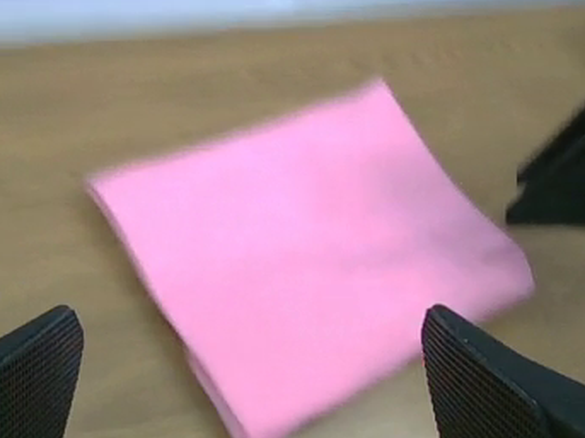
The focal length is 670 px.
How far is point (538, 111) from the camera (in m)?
0.589
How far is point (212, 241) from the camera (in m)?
0.433
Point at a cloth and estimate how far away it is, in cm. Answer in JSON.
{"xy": [295, 242], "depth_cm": 45.0}
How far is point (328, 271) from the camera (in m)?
0.445
